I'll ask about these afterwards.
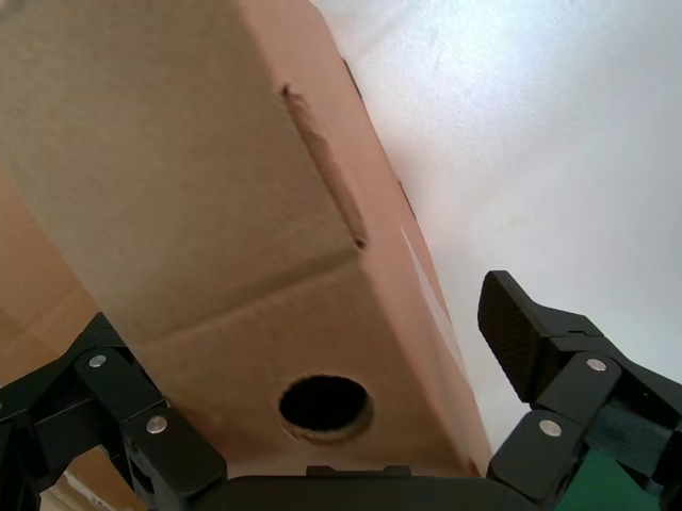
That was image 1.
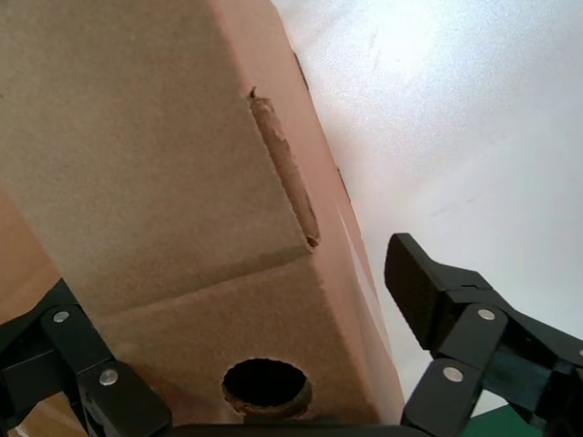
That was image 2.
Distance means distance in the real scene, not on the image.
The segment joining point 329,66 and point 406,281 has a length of 0.16 meters.
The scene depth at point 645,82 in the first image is 0.27 meters.
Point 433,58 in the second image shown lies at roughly 0.26 meters from the camera.
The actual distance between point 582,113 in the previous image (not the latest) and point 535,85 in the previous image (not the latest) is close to 0.03 meters.
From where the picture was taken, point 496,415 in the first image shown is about 0.39 meters away.
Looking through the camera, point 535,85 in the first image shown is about 0.27 meters away.
